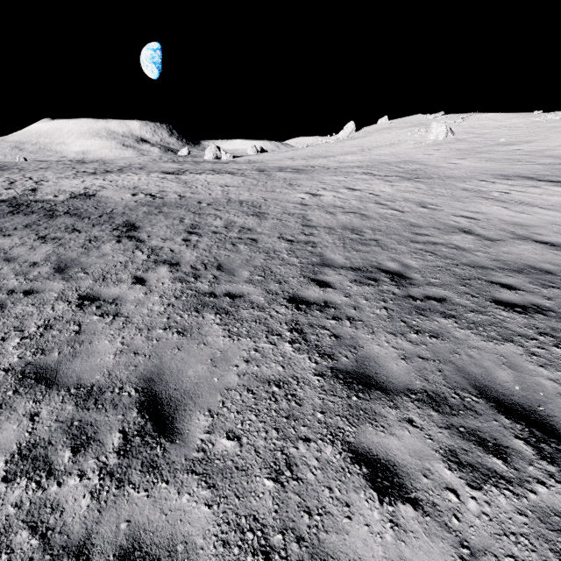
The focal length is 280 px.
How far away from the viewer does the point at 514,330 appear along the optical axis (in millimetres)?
4719

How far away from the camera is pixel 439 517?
7.43 feet

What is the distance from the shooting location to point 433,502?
236cm

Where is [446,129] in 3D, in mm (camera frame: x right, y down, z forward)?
(23151, -21074, 39094)

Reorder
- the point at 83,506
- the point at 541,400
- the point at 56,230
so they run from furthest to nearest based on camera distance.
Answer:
the point at 56,230, the point at 541,400, the point at 83,506

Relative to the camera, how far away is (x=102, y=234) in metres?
9.69

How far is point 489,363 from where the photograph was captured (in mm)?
3969

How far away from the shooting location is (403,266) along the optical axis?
287 inches

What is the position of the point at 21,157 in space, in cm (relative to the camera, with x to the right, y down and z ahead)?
(-6932, -3296, 7506)

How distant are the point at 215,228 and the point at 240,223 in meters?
1.18

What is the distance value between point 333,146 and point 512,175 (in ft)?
119

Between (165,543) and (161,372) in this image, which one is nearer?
(165,543)

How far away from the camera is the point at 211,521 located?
2217 mm

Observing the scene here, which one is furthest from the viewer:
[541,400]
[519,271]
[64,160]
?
[64,160]

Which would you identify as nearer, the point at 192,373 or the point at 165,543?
the point at 165,543

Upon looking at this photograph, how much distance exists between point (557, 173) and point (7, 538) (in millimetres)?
29855

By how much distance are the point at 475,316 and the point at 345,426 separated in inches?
144

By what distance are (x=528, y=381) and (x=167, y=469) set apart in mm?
4414

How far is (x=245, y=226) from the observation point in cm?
1093

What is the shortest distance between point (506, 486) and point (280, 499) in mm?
2010

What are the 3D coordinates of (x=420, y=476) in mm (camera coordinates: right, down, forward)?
(1272, 1783, 2553)

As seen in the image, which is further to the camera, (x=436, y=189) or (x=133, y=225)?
(x=436, y=189)

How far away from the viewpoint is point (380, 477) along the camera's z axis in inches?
100.0
